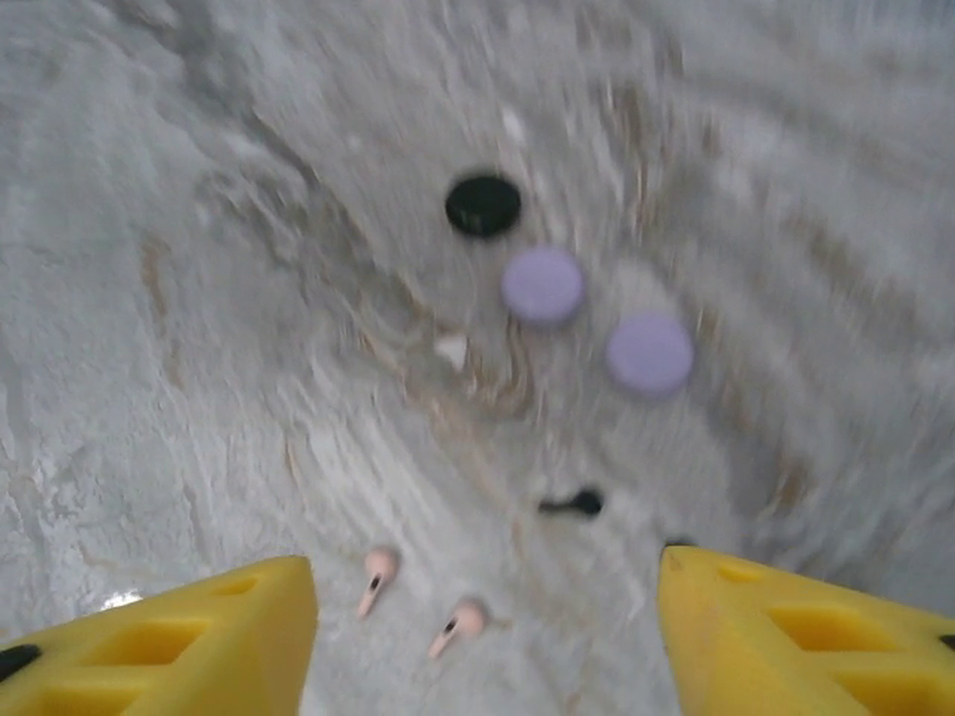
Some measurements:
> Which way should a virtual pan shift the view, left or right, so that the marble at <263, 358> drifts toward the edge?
Right.
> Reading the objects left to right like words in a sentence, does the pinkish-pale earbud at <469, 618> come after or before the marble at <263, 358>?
After.
